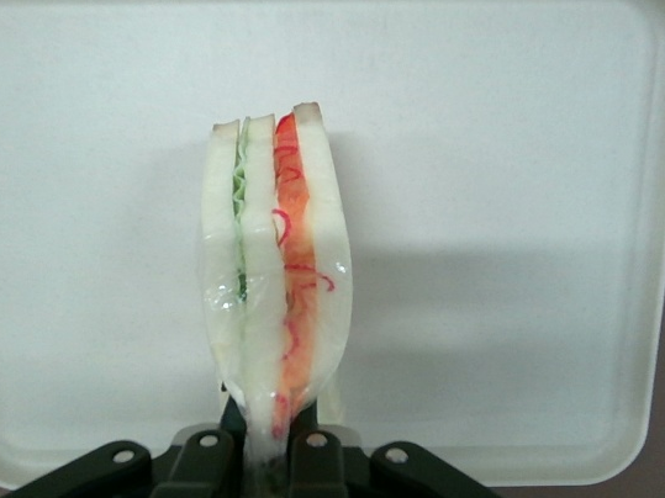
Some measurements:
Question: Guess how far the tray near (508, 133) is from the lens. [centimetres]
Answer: 24.6 centimetres.

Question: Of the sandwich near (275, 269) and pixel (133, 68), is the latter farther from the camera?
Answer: Yes.

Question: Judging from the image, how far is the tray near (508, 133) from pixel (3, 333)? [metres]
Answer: About 0.289 metres, straight-line.

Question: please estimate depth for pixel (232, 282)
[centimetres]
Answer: Roughly 14.4 centimetres from the viewpoint.

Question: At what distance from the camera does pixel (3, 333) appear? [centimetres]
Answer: 25.2 centimetres, roughly.

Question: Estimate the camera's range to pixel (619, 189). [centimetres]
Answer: Estimated at 25.3 centimetres.

